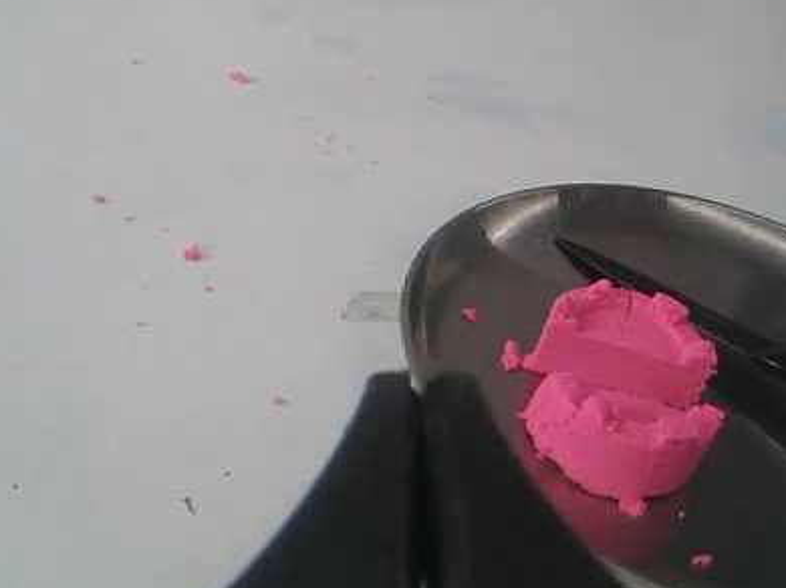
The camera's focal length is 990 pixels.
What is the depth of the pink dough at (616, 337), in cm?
37.8
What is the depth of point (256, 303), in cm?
41.8
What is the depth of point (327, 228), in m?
0.475
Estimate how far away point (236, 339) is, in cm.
39.5
